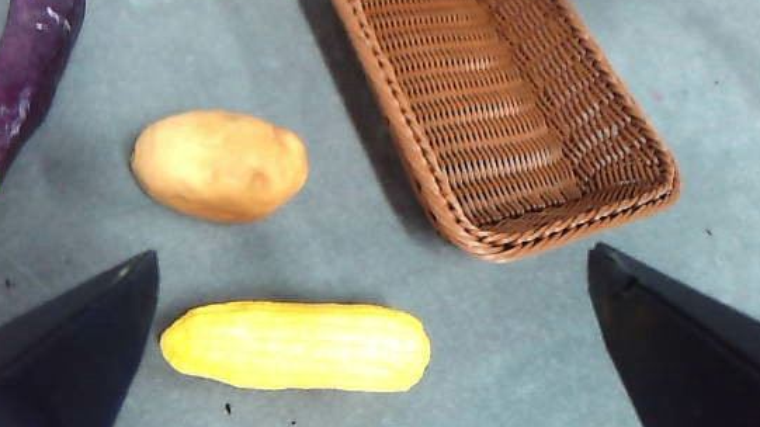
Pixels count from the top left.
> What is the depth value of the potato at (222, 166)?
Around 33.0cm
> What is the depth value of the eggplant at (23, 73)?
Around 34.3cm
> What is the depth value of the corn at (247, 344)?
Around 30.6cm
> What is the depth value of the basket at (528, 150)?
Around 47.5cm
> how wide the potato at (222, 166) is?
Around 5.9cm
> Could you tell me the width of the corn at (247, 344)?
Around 3.9cm
